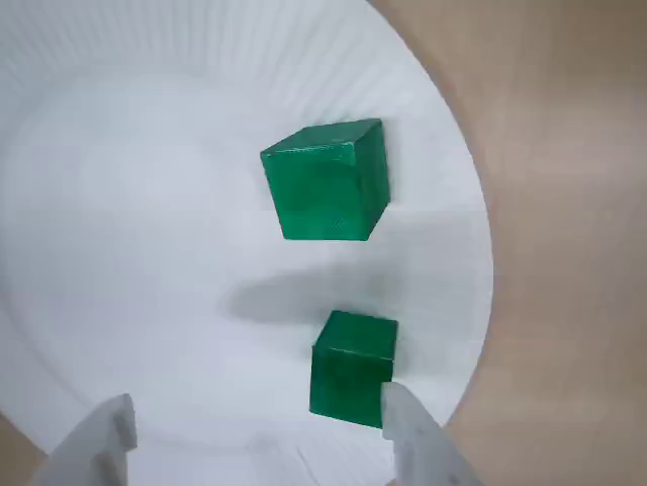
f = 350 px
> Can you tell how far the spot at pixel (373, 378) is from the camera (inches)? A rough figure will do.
About 4 inches.
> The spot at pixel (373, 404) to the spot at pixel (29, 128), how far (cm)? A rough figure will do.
About 14 centimetres.
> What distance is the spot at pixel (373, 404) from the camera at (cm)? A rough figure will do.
About 10 centimetres.
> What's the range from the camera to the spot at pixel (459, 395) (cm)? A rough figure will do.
About 12 centimetres.
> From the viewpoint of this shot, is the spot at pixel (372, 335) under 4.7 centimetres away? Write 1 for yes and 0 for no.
0
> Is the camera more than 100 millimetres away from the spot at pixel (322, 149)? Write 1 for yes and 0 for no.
0
